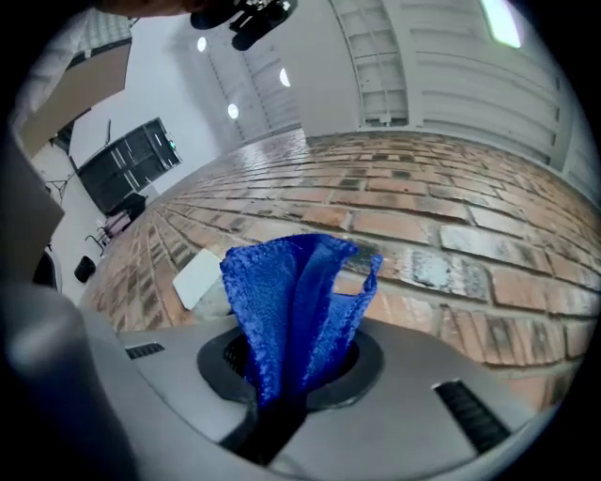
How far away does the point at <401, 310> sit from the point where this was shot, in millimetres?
Maybe 108 millimetres.
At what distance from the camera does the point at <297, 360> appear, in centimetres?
Its depth is about 6.2 centimetres.
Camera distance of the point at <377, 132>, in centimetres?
The point at <377, 132> sits about 63.5 centimetres away.
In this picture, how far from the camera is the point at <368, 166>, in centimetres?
It's about 31.7 centimetres away.
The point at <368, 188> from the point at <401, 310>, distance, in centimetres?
approx 21.9 centimetres
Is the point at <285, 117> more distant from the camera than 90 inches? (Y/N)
Y
